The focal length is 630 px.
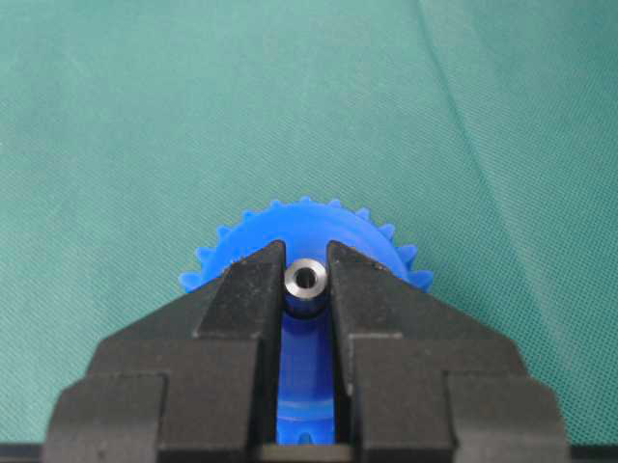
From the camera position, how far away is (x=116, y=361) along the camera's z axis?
0.09m

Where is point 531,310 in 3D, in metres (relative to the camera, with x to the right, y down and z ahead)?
(0.076, 0.023, 0.212)

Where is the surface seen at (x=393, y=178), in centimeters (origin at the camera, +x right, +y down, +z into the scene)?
(3.3, -2.3, 23.7)

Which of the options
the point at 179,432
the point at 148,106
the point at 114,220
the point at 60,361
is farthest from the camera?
the point at 148,106

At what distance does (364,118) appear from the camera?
250 mm

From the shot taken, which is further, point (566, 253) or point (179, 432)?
point (566, 253)

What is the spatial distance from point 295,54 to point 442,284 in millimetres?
118

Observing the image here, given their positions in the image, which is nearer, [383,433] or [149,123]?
[383,433]

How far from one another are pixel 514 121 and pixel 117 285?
6.44 inches

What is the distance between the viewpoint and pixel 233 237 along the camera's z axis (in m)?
0.18

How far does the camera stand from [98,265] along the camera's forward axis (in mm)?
223

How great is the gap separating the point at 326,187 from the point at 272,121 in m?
0.04

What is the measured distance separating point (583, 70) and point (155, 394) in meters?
0.24

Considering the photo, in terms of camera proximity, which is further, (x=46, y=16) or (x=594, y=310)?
(x=46, y=16)

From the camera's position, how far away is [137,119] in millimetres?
252

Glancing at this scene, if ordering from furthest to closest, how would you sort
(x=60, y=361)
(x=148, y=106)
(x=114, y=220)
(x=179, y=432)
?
(x=148, y=106) → (x=114, y=220) → (x=60, y=361) → (x=179, y=432)

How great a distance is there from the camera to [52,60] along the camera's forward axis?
10.53 inches

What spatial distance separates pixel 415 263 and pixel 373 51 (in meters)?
0.10

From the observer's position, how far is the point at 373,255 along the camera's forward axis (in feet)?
0.57

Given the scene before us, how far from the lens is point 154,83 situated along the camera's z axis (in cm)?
26.0

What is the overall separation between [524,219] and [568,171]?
0.03 metres

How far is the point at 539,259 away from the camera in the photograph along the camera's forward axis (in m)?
0.22

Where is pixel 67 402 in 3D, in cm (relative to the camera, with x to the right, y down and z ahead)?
(-3.1, 2.1, 8.1)
